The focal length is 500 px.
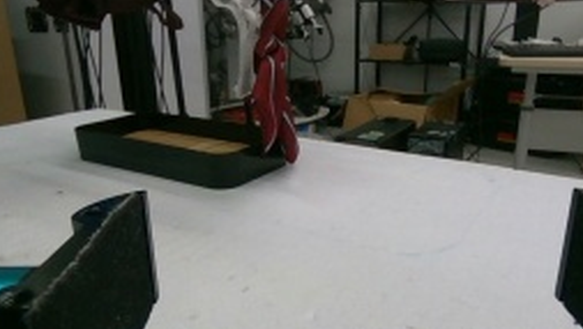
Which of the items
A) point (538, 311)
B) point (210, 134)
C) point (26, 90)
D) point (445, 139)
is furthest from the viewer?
point (26, 90)

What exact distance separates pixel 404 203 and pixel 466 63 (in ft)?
9.15

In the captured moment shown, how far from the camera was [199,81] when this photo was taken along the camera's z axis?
2.80m

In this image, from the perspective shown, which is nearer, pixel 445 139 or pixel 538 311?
pixel 538 311

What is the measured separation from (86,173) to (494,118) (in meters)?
2.74

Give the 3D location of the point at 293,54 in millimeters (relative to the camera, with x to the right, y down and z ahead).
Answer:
(20, -806, 3738)

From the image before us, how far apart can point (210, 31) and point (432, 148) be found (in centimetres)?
196.1

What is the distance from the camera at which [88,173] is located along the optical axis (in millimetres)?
454

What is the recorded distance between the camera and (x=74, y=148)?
1.764 feet

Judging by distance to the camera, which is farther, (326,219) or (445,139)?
(445,139)

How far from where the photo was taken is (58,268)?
6.8 centimetres

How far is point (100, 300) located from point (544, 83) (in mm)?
2816

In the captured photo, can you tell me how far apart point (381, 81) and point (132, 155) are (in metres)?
3.23

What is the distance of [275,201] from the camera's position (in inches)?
14.81

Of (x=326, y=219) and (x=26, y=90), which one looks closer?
(x=326, y=219)

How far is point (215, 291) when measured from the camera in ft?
0.84

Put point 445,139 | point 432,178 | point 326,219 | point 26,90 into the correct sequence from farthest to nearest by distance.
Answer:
point 26,90, point 445,139, point 432,178, point 326,219

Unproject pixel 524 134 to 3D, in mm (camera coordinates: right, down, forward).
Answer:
(824, -105, 1758)

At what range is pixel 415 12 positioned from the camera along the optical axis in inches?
130.94

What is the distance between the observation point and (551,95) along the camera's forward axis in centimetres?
250.3

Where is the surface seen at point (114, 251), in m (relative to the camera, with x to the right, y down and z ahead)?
(-0.029, 0.015, 0.083)

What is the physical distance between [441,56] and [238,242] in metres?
2.93

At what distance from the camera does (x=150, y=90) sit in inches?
61.98
